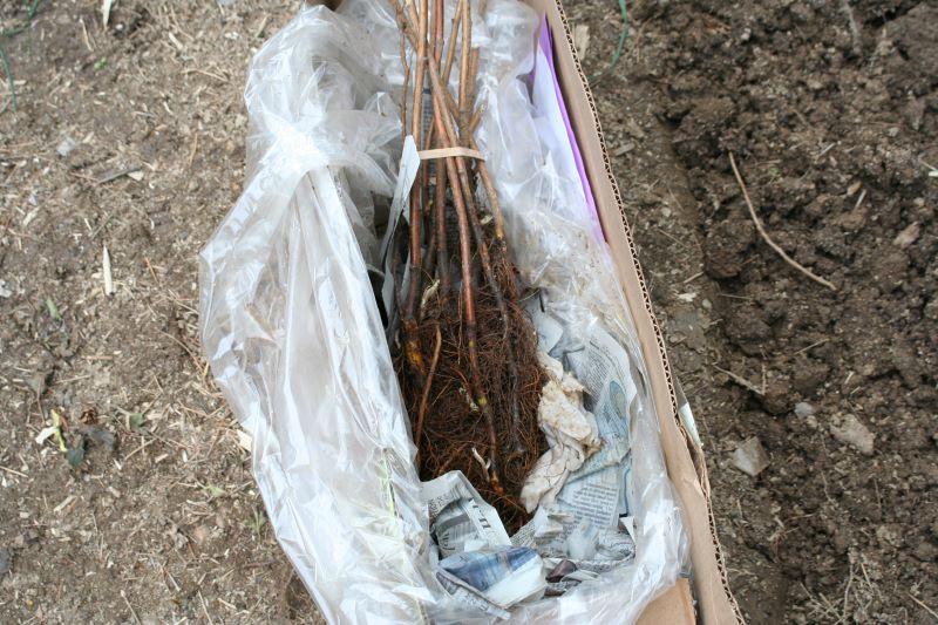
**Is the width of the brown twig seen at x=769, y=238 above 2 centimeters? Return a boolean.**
False

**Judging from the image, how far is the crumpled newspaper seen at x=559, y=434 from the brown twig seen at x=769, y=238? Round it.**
About 34 centimeters.

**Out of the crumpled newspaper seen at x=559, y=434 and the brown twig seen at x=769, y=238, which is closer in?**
The crumpled newspaper.

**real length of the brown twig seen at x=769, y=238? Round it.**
About 18 centimeters.

